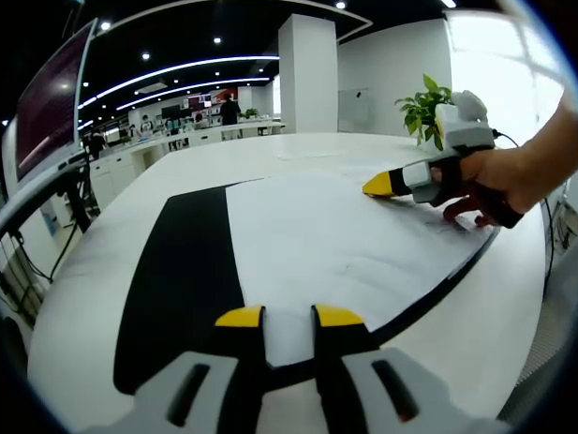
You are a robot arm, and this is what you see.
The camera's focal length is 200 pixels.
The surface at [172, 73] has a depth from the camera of 3756mm.
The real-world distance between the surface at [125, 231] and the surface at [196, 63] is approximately 5208mm.
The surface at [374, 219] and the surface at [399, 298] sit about 104mm from each other.
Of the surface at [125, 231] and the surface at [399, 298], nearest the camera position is the surface at [399, 298].
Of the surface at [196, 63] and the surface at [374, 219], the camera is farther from the surface at [196, 63].
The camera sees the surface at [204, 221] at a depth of 227mm.
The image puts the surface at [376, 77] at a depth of 2363mm.
